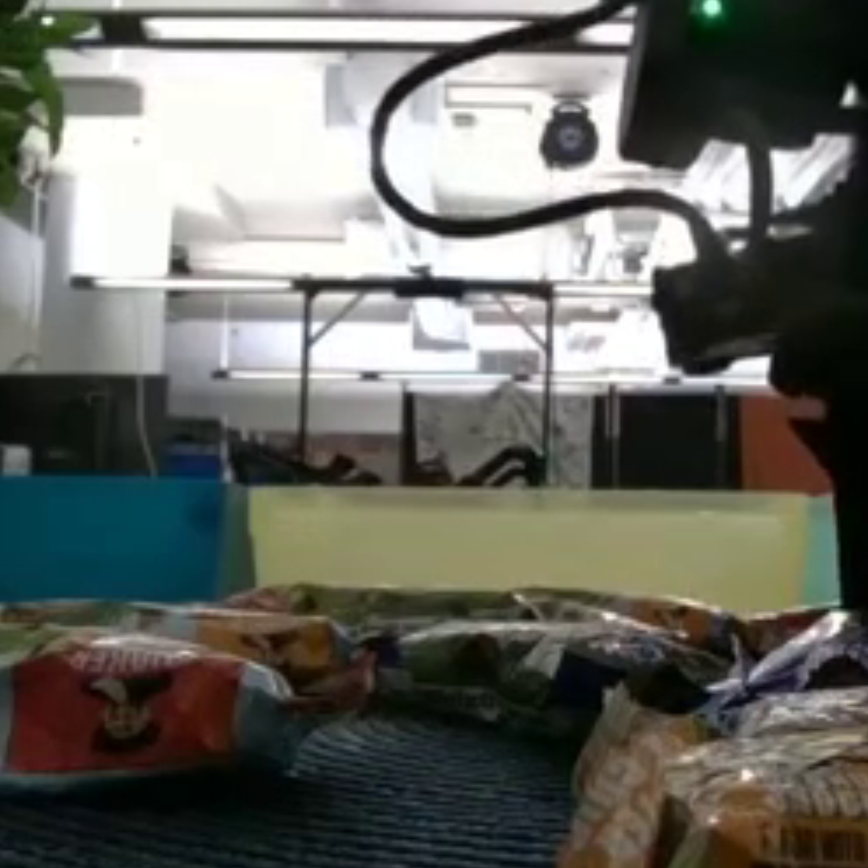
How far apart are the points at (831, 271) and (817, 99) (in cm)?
5.5
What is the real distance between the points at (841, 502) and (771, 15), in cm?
14.6
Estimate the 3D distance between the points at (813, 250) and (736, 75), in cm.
5.8
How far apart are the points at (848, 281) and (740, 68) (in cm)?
7.3
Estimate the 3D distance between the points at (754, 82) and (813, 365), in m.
0.106
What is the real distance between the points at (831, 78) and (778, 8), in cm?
2.6
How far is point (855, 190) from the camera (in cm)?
35.4
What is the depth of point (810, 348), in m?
0.289
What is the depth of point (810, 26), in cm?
33.9
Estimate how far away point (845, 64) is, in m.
0.350
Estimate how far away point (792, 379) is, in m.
0.291
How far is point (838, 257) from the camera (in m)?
0.351
